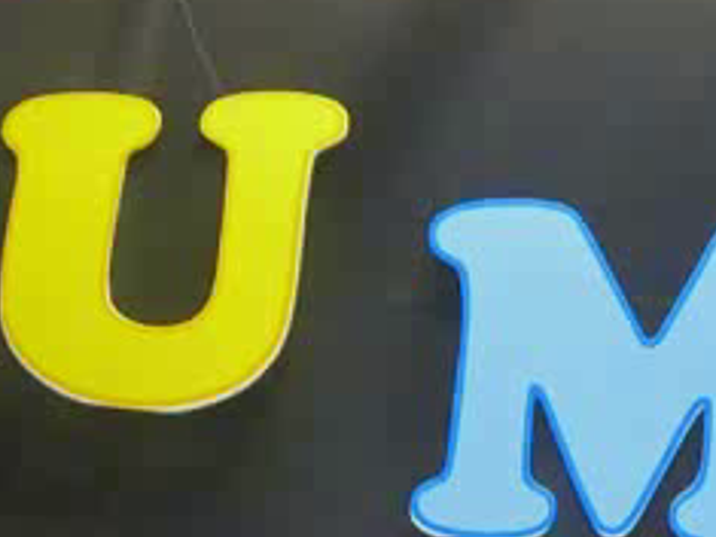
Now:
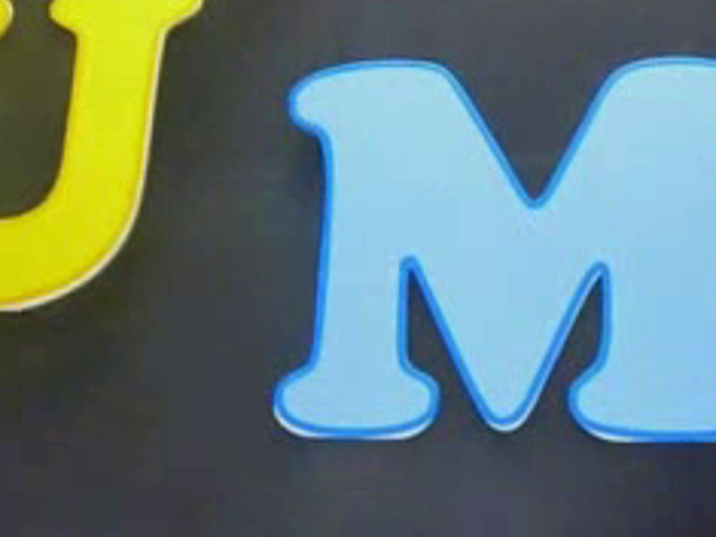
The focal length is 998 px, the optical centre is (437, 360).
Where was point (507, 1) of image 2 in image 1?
[628, 140]
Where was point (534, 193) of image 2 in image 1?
[650, 332]
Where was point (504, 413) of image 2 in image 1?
[613, 524]
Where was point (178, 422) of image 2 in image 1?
[322, 519]
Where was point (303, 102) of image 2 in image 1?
[441, 233]
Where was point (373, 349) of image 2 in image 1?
[500, 463]
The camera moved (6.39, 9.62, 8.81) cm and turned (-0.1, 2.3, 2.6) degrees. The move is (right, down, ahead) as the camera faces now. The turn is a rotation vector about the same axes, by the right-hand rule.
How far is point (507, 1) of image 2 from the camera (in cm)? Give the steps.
In image 1: (628, 140)
Lens distortion: too large to triangulate
Depth ≈ 69.8 cm
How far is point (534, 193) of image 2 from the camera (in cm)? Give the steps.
In image 1: (650, 332)
Lens distortion: too large to triangulate
Depth ≈ 66.9 cm
